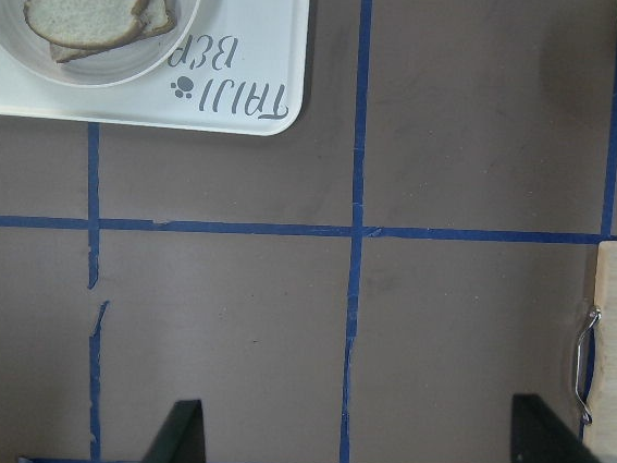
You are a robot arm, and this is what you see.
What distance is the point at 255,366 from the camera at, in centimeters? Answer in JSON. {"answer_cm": 48.6}
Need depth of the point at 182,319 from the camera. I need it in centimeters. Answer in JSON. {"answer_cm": 47.8}
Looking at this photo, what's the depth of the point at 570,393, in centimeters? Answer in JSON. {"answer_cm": 49.0}
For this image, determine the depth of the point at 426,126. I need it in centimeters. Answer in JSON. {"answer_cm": 46.0}
